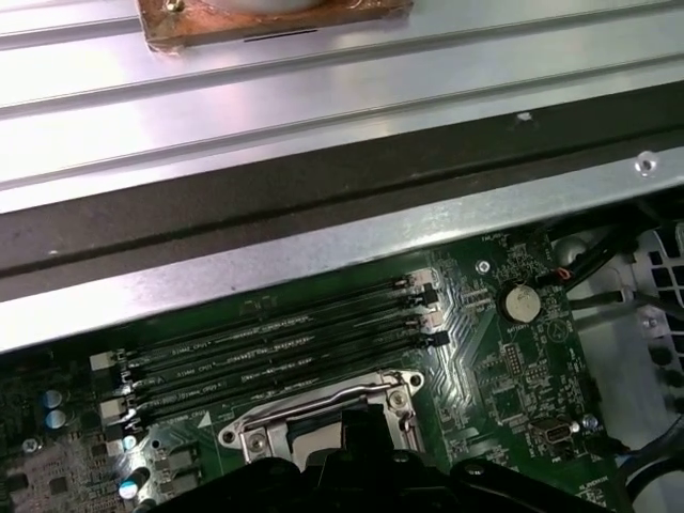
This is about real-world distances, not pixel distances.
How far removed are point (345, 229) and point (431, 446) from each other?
181mm

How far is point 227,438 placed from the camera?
19.7 cm

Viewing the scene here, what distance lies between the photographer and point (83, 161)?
225mm

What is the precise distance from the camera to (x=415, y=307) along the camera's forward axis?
21.3 cm

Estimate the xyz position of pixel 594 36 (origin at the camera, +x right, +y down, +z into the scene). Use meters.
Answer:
(0.172, -0.151, 0.282)

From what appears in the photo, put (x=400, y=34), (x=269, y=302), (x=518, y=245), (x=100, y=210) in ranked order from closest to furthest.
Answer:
(x=100, y=210) → (x=269, y=302) → (x=518, y=245) → (x=400, y=34)

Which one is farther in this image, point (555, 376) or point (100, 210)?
point (555, 376)

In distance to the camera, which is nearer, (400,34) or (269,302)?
(269,302)

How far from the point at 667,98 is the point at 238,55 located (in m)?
0.225

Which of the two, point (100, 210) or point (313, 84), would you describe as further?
point (313, 84)

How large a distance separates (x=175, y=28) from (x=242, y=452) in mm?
225

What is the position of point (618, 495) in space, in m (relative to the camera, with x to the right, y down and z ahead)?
(0.147, 0.124, 0.222)

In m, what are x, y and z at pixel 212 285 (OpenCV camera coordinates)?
(-0.018, 0.004, 0.061)

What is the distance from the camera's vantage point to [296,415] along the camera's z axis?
0.199 metres

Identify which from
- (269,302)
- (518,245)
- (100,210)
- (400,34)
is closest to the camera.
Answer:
(100,210)

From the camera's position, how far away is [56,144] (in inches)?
8.83

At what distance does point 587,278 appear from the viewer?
254mm

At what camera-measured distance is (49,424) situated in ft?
0.592

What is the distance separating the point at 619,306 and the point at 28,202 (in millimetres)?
337

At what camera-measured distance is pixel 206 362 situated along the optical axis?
7.82 inches

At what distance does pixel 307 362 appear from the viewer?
0.205 meters

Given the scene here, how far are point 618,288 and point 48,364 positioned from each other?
31.0 cm
